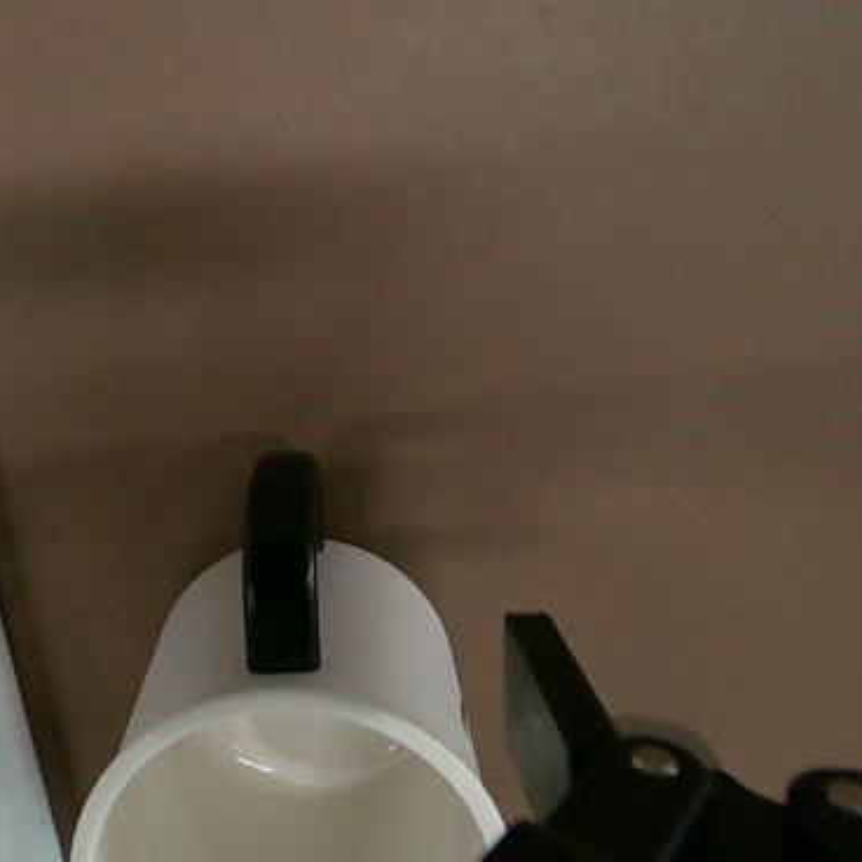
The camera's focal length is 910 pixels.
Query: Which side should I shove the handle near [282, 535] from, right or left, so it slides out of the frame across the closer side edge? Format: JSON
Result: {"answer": "right"}
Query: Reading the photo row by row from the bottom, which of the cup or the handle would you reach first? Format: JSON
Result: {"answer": "the cup"}
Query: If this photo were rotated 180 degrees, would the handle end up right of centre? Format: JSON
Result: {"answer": "yes"}
